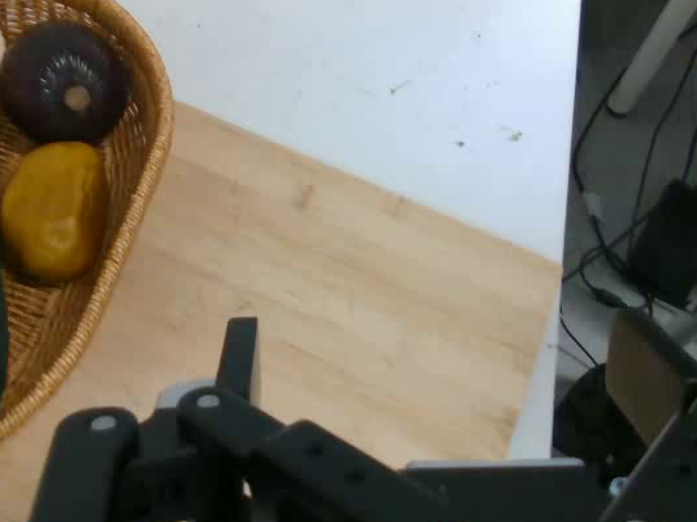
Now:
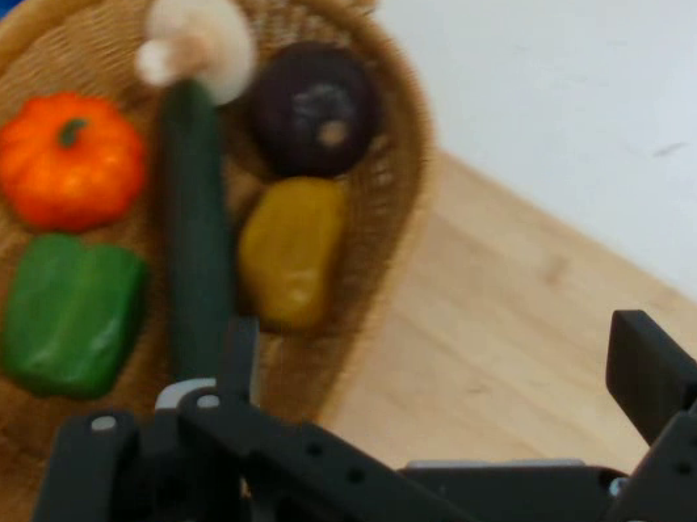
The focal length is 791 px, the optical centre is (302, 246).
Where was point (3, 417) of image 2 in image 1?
out of view
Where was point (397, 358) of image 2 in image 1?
[170, 290]
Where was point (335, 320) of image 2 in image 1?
[102, 262]
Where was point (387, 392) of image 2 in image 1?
[163, 320]
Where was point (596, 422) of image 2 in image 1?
[346, 315]
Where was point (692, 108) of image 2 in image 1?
[412, 50]
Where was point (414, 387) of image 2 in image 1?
[187, 312]
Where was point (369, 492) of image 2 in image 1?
on the gripper
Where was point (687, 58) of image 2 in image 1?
[406, 10]
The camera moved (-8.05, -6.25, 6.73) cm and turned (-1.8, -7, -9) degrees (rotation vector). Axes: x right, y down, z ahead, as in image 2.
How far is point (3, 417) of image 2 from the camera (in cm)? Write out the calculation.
Match in image 1: out of view, so can't triangulate
Depth by eye ~ 43.1 cm
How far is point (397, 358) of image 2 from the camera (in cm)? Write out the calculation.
Match in image 1: (170, 290)
Lens distortion: small
Without the rotation = (170, 290) rotated by (1.8, 7, 9) degrees = (264, 251)
Disparity in x = 264 - 397 = -133 px
Pixels from centre = 264 - 302 = -38 px
Depth = (focal length * move right - pixels from centre * move ahead) / disparity = (791 * (-8.05) - (-38) * 6.73) / (-133) = (-6367.55 - (-255.74)) / (-133) = -6111.81 / (-133) = 46.0 cm
